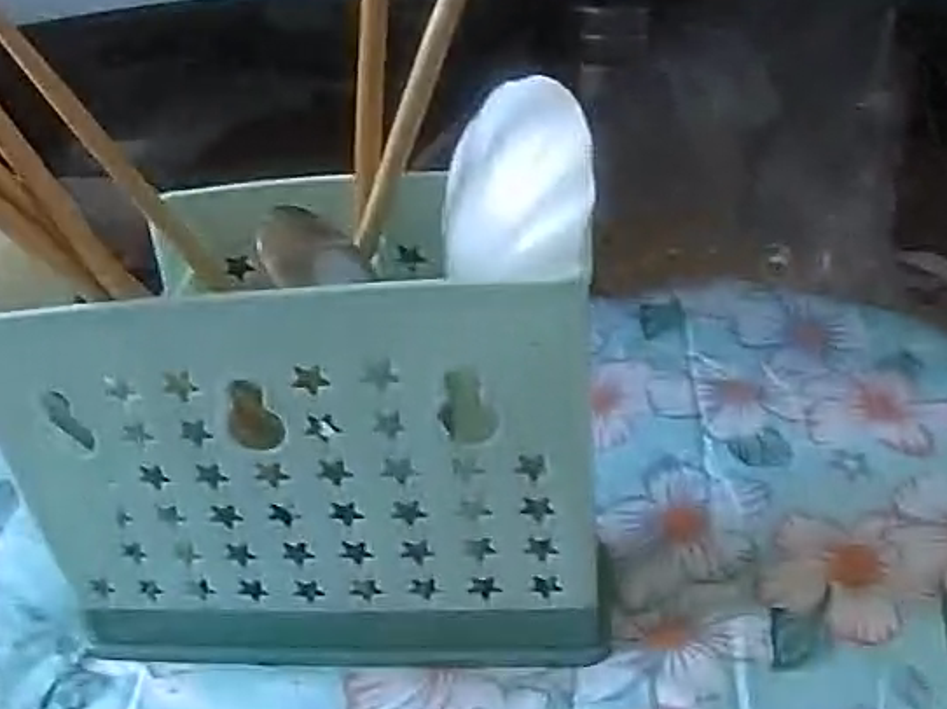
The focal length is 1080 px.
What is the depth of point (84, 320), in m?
0.264
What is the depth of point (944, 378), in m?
0.455
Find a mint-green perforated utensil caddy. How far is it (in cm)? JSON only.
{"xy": [338, 461], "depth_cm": 29.8}
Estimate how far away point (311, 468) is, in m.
0.295
